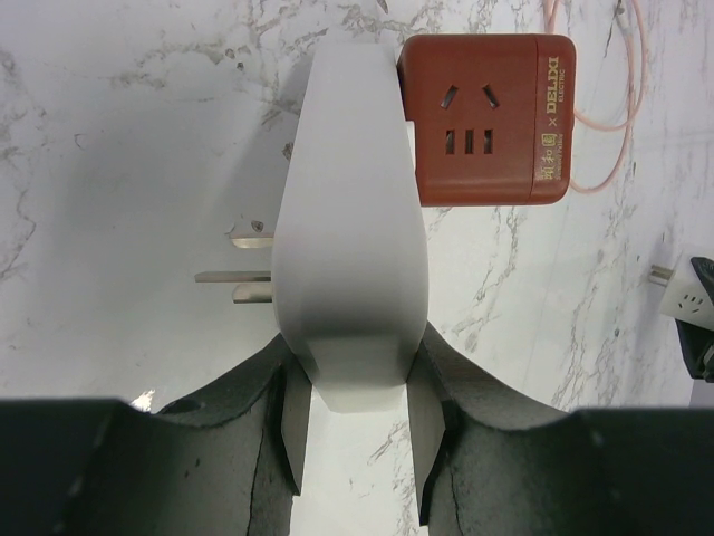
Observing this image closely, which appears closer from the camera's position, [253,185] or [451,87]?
[451,87]

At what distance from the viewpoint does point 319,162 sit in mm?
112

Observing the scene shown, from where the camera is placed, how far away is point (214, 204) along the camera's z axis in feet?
0.538

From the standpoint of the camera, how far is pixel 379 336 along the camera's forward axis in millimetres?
98

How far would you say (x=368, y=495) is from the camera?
0.762ft

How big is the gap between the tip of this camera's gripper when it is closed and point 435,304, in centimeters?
11.1

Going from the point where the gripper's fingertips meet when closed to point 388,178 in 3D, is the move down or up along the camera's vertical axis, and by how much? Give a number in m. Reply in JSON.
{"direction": "up", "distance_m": 0.041}

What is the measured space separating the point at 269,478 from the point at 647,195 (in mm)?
507

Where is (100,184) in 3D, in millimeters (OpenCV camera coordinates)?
(-84, -27, 139)

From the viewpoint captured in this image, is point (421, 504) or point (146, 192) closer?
point (421, 504)

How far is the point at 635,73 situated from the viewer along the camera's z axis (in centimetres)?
40.5

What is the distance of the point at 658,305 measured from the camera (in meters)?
0.516

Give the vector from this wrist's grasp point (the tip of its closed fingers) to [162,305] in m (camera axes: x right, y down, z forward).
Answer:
(-0.070, -0.006, 0.006)

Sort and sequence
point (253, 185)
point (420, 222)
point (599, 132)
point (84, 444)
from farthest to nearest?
point (599, 132), point (253, 185), point (420, 222), point (84, 444)

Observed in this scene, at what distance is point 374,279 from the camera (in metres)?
0.094

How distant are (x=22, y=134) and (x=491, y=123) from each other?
142mm

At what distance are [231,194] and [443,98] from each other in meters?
0.085

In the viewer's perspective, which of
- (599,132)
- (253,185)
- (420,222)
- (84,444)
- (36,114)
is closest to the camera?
(84,444)

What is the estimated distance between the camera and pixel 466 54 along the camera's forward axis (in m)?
0.140

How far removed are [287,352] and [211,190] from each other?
0.275ft

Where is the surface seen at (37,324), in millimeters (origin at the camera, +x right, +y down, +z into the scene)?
(-100, 17, 132)

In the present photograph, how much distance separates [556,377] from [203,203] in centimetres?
31.7

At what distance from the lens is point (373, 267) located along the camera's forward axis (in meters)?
0.094

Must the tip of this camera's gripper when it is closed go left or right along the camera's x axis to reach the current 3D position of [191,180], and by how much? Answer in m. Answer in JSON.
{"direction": "left", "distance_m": 0.060}

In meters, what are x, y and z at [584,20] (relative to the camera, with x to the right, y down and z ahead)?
(0.170, -0.191, 0.332)

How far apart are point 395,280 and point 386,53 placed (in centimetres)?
10.1

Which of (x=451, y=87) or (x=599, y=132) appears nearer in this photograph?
(x=451, y=87)
